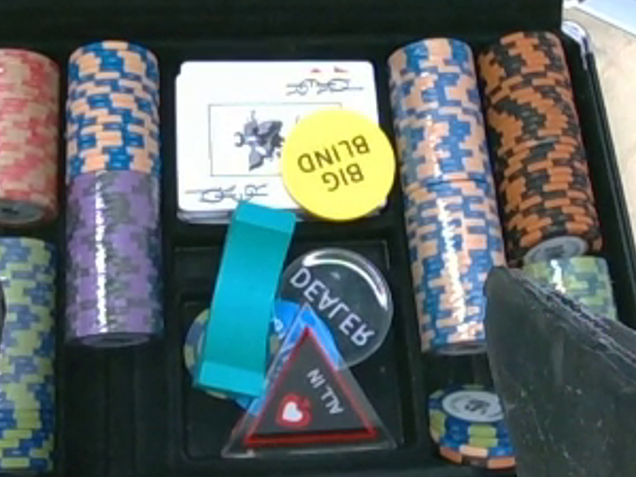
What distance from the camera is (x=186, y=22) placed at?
1.209 feet

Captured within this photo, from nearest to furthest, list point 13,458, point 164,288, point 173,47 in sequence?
point 13,458 < point 164,288 < point 173,47

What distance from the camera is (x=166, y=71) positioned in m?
0.367

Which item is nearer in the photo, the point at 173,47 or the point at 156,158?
the point at 156,158

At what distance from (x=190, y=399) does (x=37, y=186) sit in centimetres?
10.7

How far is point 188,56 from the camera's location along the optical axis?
370 millimetres

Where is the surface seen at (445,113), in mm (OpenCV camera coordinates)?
(54, -53, 361)

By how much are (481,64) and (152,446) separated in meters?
0.221

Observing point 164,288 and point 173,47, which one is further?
point 173,47

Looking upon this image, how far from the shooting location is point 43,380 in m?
0.315

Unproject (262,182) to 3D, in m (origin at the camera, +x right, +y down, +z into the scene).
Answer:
(-0.024, -0.025, 0.361)

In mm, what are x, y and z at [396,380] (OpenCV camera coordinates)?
(33, 59, 362)

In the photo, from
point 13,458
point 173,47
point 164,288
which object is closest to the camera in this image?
point 13,458

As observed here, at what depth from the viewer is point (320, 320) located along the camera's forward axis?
1.167ft

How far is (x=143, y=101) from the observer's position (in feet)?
1.143

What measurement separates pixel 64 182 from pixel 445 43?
0.579 ft

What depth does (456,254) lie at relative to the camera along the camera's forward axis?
344 mm

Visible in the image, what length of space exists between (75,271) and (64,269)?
1.2 centimetres

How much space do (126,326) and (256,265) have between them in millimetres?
59

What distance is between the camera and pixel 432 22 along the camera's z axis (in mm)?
383

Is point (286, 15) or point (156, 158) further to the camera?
point (286, 15)

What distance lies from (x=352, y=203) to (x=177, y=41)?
107mm

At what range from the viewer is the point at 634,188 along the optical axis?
41.7cm
